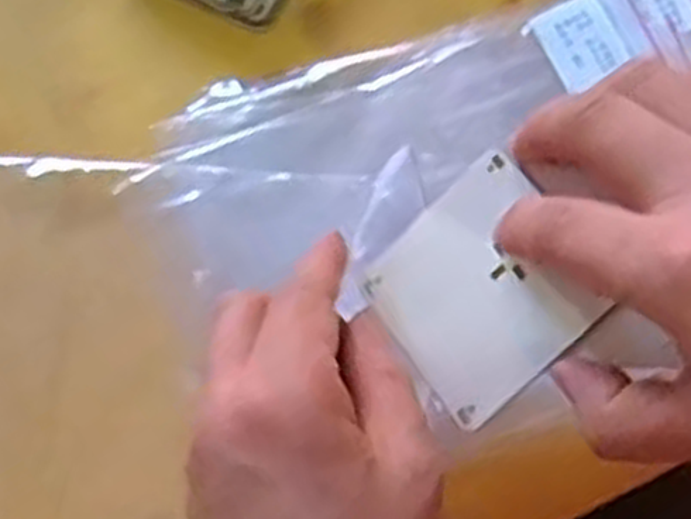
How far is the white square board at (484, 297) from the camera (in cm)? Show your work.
Opposite edges: (387, 331), (541, 196)
True span ≈ 7.1 cm
Apparent span = √((541 − 387)² + (331 − 196)²) = 205 px
Focal length ≈ 1120 px
Distance = focal length × true span ÷ apparent span = 1120 × 7.1 ÷ 205 = 38.8 cm
